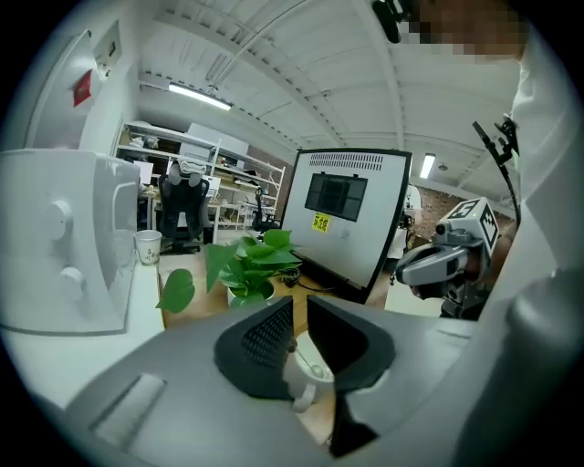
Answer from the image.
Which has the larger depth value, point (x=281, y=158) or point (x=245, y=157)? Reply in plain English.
I'd go with point (x=281, y=158).
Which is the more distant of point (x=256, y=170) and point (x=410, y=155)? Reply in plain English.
That would be point (x=256, y=170).
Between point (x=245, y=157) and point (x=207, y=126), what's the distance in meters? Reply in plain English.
They're about 1.47 m apart.
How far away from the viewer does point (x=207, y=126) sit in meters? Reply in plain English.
Estimated at 2.67 m.
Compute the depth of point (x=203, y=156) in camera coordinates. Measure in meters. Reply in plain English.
2.99 m, roughly.
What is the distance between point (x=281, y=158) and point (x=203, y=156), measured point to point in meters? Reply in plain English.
Around 2.30 m.
